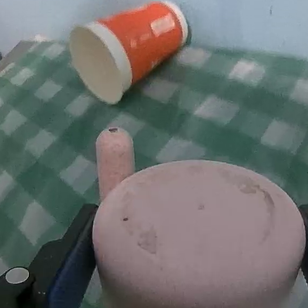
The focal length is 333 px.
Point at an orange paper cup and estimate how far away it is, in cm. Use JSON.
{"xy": [123, 51], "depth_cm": 29.3}
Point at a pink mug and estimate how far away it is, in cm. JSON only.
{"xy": [197, 261], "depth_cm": 8.1}
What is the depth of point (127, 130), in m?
0.306
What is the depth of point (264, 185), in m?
0.115
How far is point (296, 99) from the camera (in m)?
0.298
